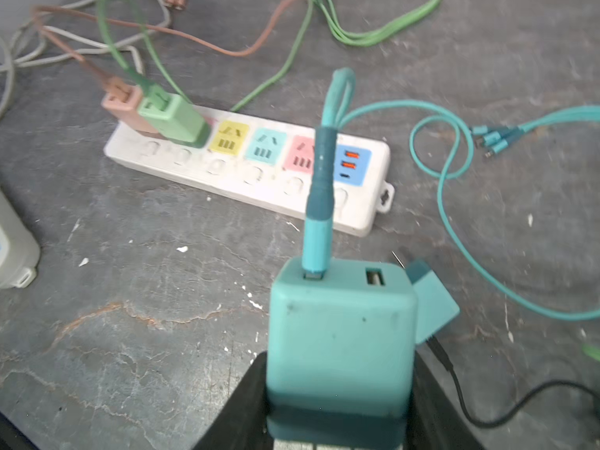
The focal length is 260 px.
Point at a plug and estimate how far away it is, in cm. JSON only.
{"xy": [171, 115], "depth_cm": 22.6}
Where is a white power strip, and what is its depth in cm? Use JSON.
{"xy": [253, 162], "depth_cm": 24.9}
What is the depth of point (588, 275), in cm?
19.9
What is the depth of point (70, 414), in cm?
23.3
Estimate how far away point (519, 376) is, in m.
0.187
